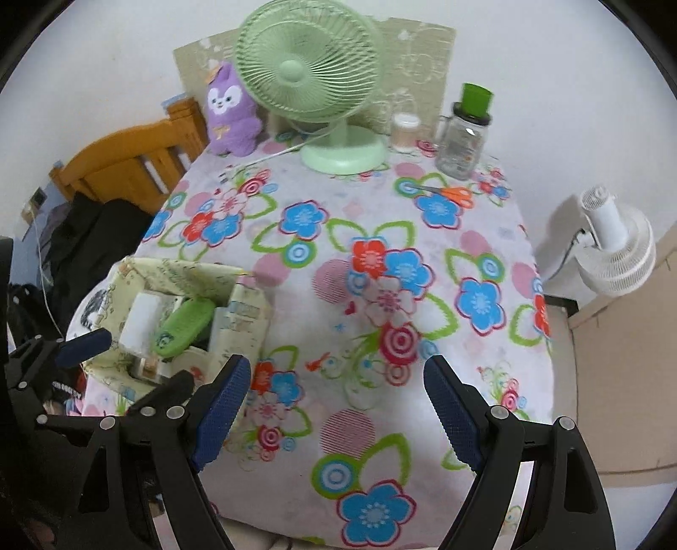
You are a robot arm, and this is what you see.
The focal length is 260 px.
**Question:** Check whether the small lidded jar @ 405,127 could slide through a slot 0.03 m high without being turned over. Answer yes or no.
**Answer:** no

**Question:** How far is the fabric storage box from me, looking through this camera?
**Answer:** approximately 0.249 m

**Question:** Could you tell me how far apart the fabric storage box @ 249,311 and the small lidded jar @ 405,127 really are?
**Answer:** approximately 0.433 m

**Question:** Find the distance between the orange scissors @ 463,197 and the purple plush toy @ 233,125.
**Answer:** approximately 0.473 m

